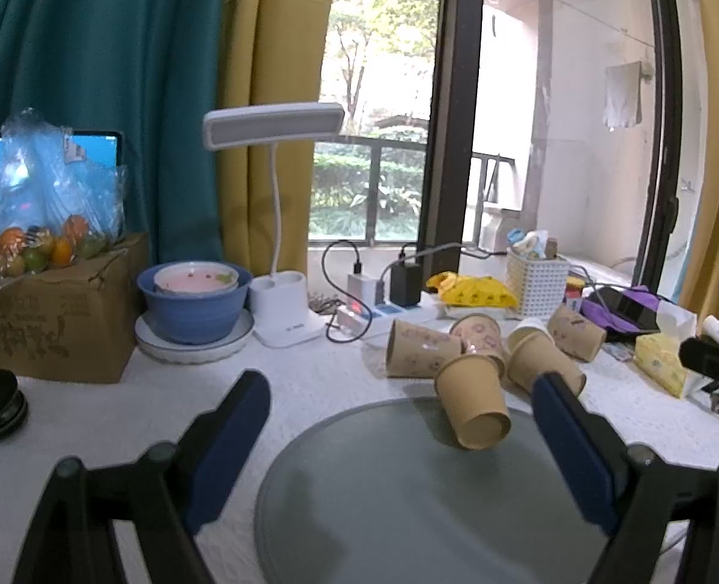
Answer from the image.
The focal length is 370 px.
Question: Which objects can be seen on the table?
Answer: The table holds several paper cups, a desk lamp, a blue bowl, a cardboard box with bagged fruit, a power strip, a white basket and a round grey mat.

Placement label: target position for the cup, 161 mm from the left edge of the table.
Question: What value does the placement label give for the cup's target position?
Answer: 161 mm.

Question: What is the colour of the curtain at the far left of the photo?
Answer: Teal.

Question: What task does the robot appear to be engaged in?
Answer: The robot appears to be handling or sorting paper cups on a table.

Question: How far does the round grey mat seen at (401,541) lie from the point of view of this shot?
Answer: 22.4 centimeters.

